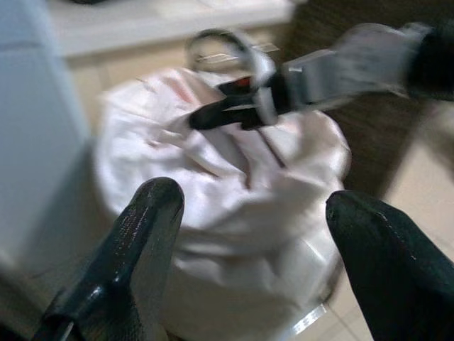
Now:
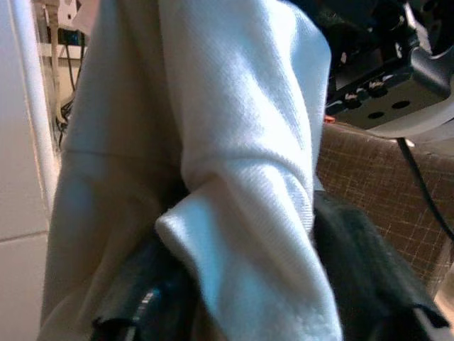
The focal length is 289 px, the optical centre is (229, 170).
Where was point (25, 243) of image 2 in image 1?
[20, 51]
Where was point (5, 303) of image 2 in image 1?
[21, 118]
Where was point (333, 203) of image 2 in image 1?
on the gripper
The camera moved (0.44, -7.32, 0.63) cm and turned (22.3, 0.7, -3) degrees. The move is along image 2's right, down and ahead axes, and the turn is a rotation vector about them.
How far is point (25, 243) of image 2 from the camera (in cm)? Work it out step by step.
Match in image 1: (20, 51)
Lens distortion: small
Corrected for the turn = (20, 51) rotated by (-22.3, -0.7, 3) degrees = (35, 159)
Parallax in y = 159 - 243 = -84 px
Pixels from centre = 159 - 170 = -11 px
Depth = (focal length * move down - pixels from centre * move ahead) / parallax = (289 * (-7.32) - (-11) * 0.63) / (-84) = (-2115.48 - (-6.93)) / (-84) = -2108.55 / (-84) = 25.1 cm
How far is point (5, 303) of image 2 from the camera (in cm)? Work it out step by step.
Match in image 1: (21, 118)
Lens distortion: small
Corrected for the turn = (21, 118) rotated by (-22.3, -0.7, 3) degrees = (16, 221)
Parallax in y = 221 - 303 = -82 px
Pixels from centre = 221 - 170 = 51 px
Depth = (focal length * move down - pixels from centre * move ahead) / parallax = (289 * (-7.32) - 51 * 0.63) / (-82) = (-2115.48 - 32.13) / (-82) = -2147.61 / (-82) = 26.2 cm
